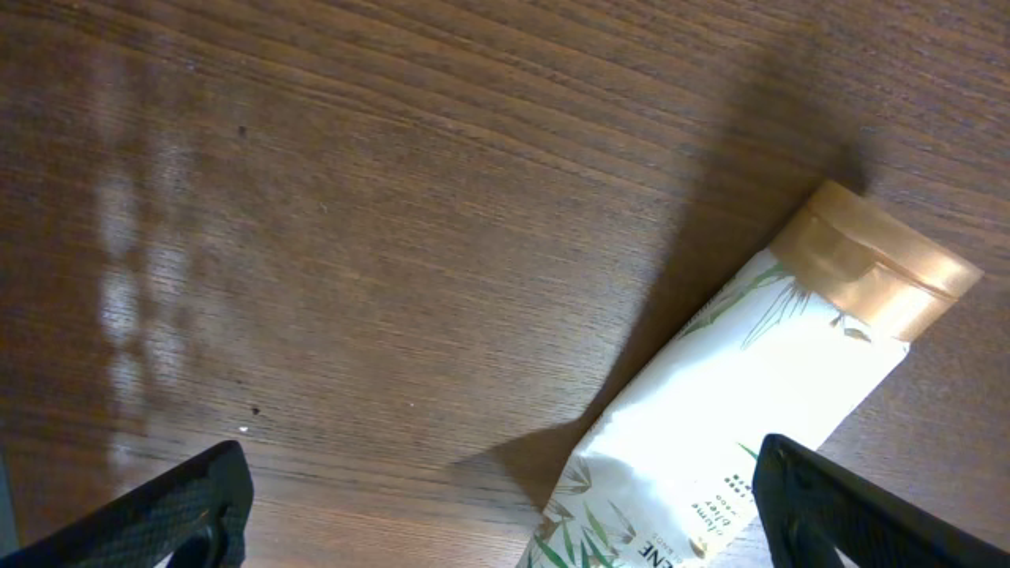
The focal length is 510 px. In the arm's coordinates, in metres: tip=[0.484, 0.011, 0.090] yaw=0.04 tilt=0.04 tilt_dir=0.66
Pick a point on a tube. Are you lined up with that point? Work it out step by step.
Tube: at (797, 340)
Where the gripper would land: (494, 268)
Error right in the image ≈ 0.088 m
Error up in the image ≈ -0.006 m
Image right, in the arm's axes = (cos(yaw), sin(yaw)) = (cos(0.04), sin(0.04)) = (0.999, 0.040)
Image up, in the arm's axes = (-sin(yaw), cos(yaw)) = (-0.040, 0.999)
Move = error right × image right + error up × image up = 0.088 × (0.999, 0.040) + (-0.006) × (-0.040, 0.999) = (0.088, -0.002) m
Goal = tip + move = (0.484, 0.011) + (0.088, -0.002) = (0.572, 0.009) m
Length of the move = √(0.088² + (-0.002)²) = 0.088 m
Lined up (within 0.02 m)? 0.088 ≥ 0.02, so no
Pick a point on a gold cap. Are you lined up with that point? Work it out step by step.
Gold cap: at (892, 278)
Where the gripper would land: (494, 268)
Error right in the image ≈ 0.105 m
Error up in the image ≈ 0.017 m
Image right, in the arm's axes = (cos(yaw), sin(yaw)) = (cos(0.04), sin(0.04)) = (0.999, 0.040)
Image up, in the arm's axes = (-sin(yaw), cos(yaw)) = (-0.040, 0.999)
Move = error right × image right + error up × image up = 0.105 × (0.999, 0.040) + 0.017 × (-0.040, 0.999) = (0.104, 0.021) m
Goal = tip + move = (0.484, 0.011) + (0.104, 0.021) = (0.588, 0.032) m
Length of the move = √(0.104² + 0.021²) = 0.106 m
Lined up (within 0.02 m)? 0.106 ≥ 0.02, so no
